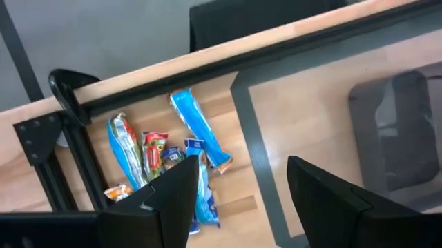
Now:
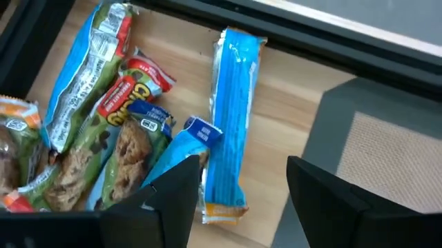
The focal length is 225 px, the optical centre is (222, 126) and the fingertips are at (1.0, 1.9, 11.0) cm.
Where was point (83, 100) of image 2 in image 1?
[140, 168]
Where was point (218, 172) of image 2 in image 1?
[213, 154]
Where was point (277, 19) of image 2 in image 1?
[188, 76]
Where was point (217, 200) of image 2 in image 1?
[220, 163]
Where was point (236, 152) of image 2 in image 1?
[213, 141]
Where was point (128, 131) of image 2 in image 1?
[168, 165]
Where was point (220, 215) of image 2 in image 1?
[225, 167]
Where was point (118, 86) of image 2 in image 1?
[150, 153]
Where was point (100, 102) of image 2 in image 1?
[148, 164]
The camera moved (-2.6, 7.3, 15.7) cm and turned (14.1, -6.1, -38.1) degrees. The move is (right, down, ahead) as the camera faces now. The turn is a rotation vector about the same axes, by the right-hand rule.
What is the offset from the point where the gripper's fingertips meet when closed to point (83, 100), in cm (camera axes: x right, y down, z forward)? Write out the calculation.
Same point in image 1: (140, 168)
Lens distortion: small
Without the rotation = (140, 168) rotated by (-14.1, 6.1, 38.1) degrees = (135, 168)
Disparity in y = 168 - 100 = 68 px
Pixels from centre = 168 - 126 = 42 px
Depth = (focal length * move down - pixels from centre * move ahead) / disparity = (225 * 7.3 - 42 * 15.7) / 68 = (1642.5 - 659.4) / 68 = 983.1 / 68 = 14.5 cm
Right of the camera: about -9.2 cm
Down from the camera: about -1.7 cm
Offset = (right, down, depth) - fingertips = (-9.2, -1.7, 14.5) - (1.0, 1.9, 11.0) = (-10.2, -3.6, 3.5) cm
Would the fingertips close on that exact spot? no
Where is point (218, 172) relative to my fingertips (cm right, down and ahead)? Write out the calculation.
Same point in image 1: (213, 154)
Lens distortion: small
Without the rotation = (213, 154) rotated by (-14.1, 6.1, 38.1) degrees = (201, 204)
Disparity in y = 204 - 172 = 32 px
Pixels from centre = 204 - 126 = 78 px
Depth = (focal length * move down - pixels from centre * move ahead) / disparity = (225 * 7.3 - 78 * 15.7) / 32 = (1642.5 - 1224.6) / 32 = 417.9 / 32 = 13.1 cm
Right of the camera = (x - centre x) * depth / focal length = (218 - 222) * 13.1 / 225 = -0.2 cm
Down from the camera = (y - centre y) * depth / focal length = (172 - 126) * 13.1 / 225 = 2.7 cm
Offset = (right, down, depth) - fingertips = (-0.2, 2.7, 13.1) - (1.0, 1.9, 11.0) = (-1.2, 0.8, 2.1) cm
Would the fingertips close on that exact spot? no
